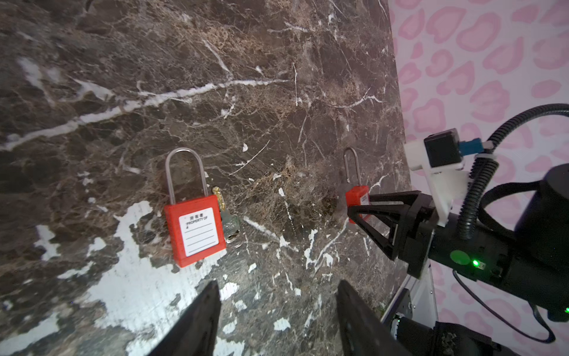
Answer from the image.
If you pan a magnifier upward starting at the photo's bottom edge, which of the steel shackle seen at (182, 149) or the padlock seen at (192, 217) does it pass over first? the padlock
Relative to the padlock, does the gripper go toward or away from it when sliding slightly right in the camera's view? away from
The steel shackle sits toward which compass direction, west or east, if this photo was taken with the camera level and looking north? west
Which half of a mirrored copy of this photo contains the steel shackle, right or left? right
